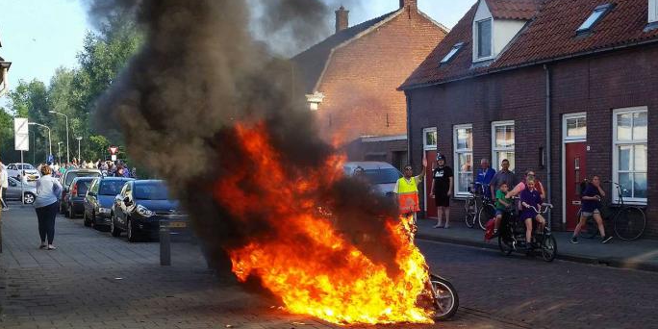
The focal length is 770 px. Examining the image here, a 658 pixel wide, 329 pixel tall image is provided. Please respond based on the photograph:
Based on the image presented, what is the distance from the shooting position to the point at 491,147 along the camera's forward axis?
71.6ft

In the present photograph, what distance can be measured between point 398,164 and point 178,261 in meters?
15.1

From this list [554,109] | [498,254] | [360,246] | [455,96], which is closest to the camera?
[360,246]

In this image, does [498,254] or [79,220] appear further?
[79,220]

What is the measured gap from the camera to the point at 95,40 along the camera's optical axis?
1291 cm

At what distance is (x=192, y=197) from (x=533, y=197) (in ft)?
24.3

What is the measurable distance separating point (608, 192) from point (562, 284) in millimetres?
7336

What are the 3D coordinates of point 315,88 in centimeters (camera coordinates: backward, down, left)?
(-1261, -123, 23)

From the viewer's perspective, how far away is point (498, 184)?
18962 millimetres

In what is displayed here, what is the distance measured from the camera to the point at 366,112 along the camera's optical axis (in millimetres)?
28153

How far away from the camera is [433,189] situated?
21115 mm

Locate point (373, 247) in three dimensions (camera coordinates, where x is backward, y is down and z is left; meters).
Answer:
(-8.51, 0.91, -0.49)

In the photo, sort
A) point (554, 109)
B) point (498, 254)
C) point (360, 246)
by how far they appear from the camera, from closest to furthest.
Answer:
point (360, 246)
point (498, 254)
point (554, 109)

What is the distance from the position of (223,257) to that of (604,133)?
11068 mm

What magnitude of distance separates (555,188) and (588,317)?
36.5 ft

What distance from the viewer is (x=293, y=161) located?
31.0 ft

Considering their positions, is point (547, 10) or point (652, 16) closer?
point (652, 16)

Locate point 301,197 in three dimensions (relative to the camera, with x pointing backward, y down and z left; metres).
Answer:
(-9.13, 0.39, 0.33)

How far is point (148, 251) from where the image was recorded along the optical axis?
621 inches

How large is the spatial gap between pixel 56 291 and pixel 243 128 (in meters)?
3.51

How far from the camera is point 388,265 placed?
8.34 m

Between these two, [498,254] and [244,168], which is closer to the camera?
[244,168]

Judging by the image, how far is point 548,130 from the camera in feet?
64.1
